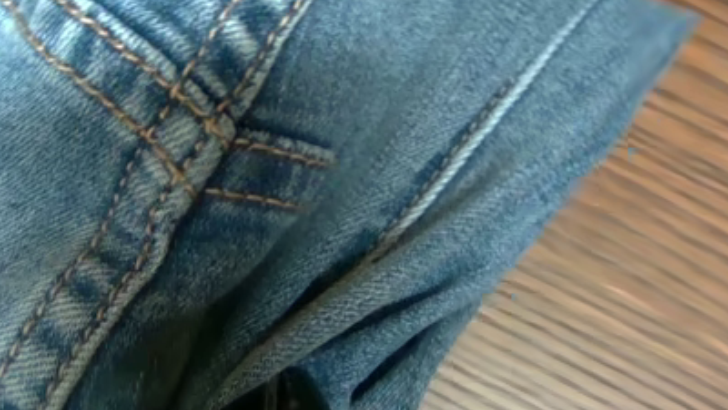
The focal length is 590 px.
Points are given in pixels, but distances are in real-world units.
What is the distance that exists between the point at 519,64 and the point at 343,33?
3.8 centimetres

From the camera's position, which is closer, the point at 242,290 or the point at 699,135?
the point at 242,290

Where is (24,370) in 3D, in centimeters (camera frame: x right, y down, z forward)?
(-6.7, 3.3, 11.0)

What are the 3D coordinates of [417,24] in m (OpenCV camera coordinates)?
(0.011, -0.038, 0.127)

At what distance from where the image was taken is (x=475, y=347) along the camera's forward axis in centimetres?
13.1

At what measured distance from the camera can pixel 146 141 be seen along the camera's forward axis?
0.387 ft

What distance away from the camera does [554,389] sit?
131 millimetres

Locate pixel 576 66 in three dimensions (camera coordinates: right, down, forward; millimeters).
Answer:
(45, -30, 134)

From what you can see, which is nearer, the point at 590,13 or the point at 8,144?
the point at 8,144

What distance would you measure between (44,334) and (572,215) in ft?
0.383

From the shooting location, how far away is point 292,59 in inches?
4.80

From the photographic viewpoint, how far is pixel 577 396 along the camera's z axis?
131 millimetres

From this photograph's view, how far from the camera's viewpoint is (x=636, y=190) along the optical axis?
145mm

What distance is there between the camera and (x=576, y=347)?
0.439 ft

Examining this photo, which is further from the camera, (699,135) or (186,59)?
(699,135)

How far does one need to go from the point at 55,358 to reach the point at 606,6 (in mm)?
139

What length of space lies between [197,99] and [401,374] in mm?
70

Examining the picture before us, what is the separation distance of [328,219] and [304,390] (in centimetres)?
4.5

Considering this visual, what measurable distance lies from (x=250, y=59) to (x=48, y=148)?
4.7cm

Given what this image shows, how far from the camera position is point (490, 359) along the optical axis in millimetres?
131

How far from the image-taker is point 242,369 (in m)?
0.111
